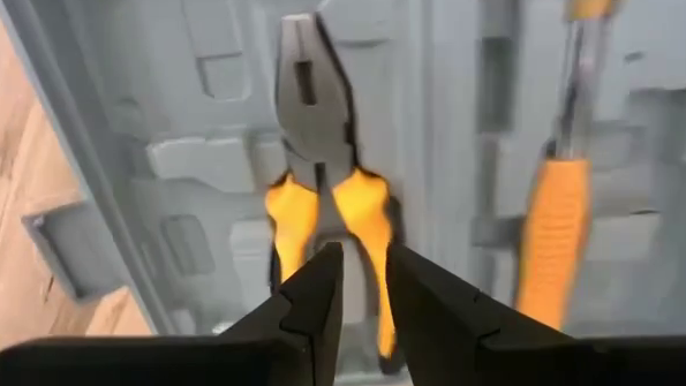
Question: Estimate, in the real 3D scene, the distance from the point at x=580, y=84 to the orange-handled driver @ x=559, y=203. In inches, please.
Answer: 1.8 inches

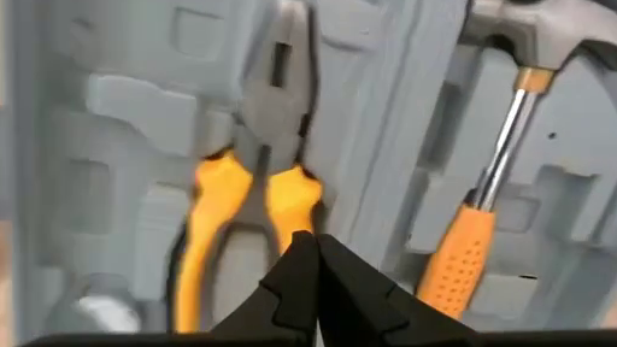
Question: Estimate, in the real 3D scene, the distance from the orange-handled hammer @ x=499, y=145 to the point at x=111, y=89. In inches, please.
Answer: 5.8 inches

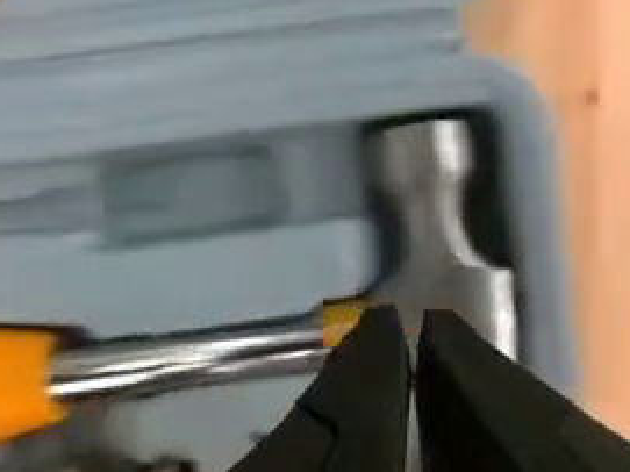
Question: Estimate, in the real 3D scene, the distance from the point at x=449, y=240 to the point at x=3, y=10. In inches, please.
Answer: 3.1 inches

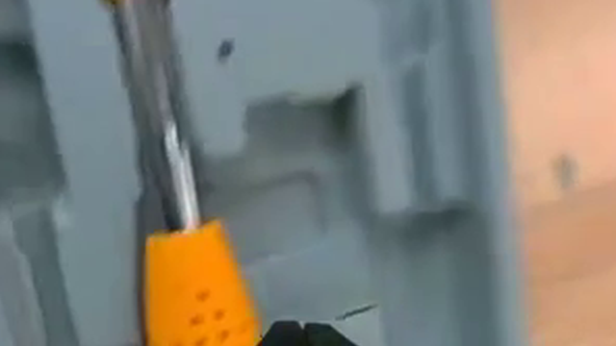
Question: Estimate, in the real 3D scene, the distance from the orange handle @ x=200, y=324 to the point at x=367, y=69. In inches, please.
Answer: 2.6 inches

